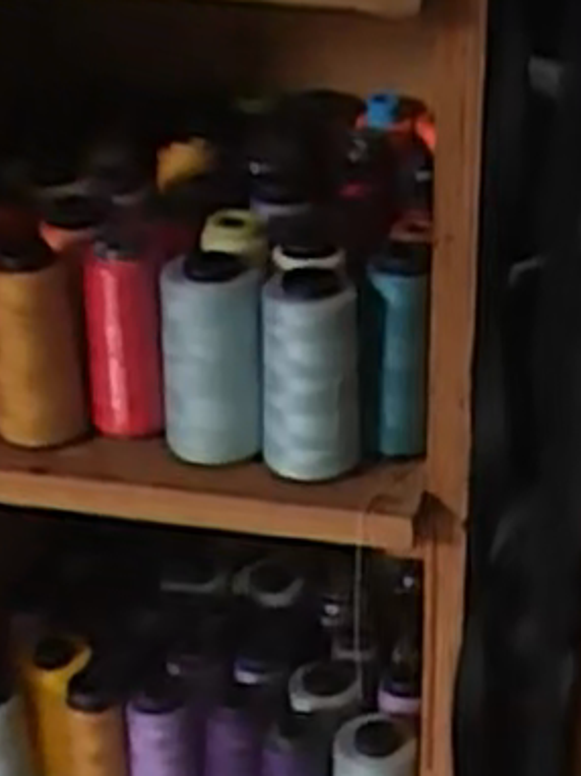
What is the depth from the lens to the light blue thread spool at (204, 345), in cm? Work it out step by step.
Edge pixels: (209, 251), (209, 466)
True span parallel to the image plane ≈ 11.5 cm
Span in the image = 466 − 251 = 215 px
Focal length ≈ 1450 px
Distance from the camera = focal length × true span / span in the image = 1450 × 11.5 / 215 = 77.6 cm
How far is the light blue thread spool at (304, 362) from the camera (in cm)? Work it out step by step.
Edge pixels: (311, 267), (311, 481)
True span parallel to the image plane ≈ 11.4 cm
Span in the image = 481 − 267 = 214 px
Distance from the camera = focal length × true span / span in the image = 1450 × 11.4 / 214 = 77.2 cm
